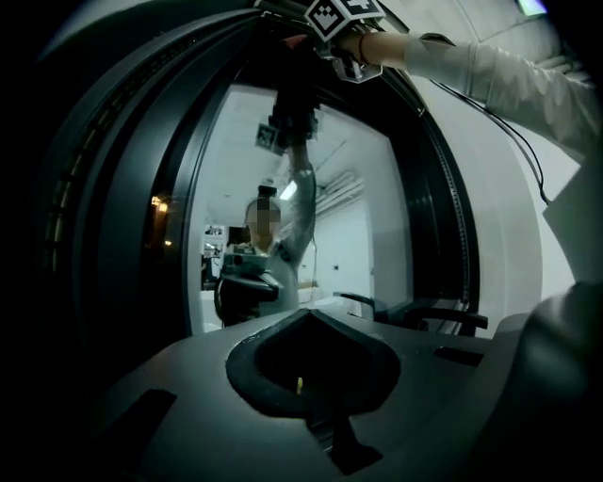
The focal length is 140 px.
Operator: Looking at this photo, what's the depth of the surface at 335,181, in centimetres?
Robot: Approx. 258.8 cm.
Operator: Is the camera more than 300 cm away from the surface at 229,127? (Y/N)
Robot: N.
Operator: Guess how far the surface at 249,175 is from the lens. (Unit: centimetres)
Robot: Approx. 237.7 cm.
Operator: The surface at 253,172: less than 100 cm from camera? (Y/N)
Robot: N.
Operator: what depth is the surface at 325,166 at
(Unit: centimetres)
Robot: Approx. 222.4 cm.
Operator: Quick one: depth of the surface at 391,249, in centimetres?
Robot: Approx. 56.7 cm.
